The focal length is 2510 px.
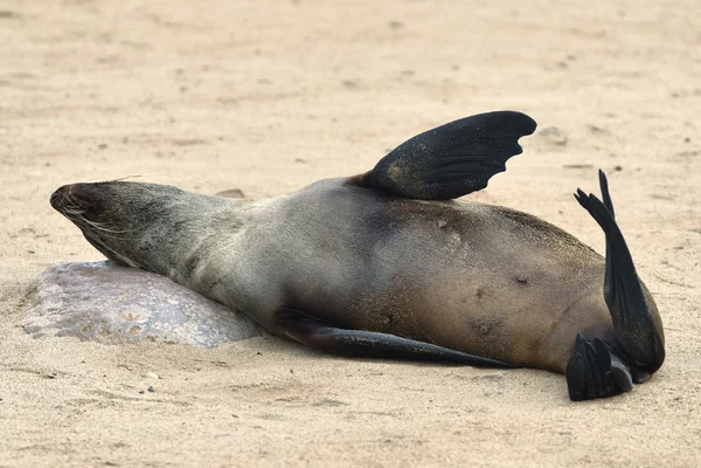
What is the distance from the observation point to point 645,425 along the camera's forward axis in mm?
7707

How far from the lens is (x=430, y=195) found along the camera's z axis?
9734 mm

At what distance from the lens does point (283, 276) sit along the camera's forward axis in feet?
31.7

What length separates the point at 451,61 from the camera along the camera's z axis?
809 inches

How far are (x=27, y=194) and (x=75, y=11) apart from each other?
915 cm

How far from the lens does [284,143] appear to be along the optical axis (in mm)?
16141

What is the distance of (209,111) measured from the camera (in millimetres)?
17625

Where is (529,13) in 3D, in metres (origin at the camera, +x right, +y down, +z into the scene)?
(1.70, -2.08, 23.72)

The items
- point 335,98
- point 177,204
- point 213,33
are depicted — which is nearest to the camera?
point 177,204

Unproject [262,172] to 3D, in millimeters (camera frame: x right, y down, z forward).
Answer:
(-520, -362, 14773)

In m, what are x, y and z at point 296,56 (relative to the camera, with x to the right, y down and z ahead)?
(-0.45, -1.45, 20.59)

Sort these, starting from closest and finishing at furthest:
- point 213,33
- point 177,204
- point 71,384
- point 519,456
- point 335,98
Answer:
point 519,456 → point 71,384 → point 177,204 → point 335,98 → point 213,33

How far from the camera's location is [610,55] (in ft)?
70.5

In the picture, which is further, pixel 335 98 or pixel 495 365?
pixel 335 98

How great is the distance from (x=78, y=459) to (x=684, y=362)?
271cm

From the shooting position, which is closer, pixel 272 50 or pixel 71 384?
pixel 71 384

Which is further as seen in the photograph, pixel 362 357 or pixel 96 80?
pixel 96 80

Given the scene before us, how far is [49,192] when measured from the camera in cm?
1396

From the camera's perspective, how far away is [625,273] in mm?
8414

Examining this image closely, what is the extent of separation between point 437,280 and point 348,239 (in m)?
0.54

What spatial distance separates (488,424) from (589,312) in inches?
46.6

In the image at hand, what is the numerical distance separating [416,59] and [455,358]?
11832mm

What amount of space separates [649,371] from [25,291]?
3160 millimetres
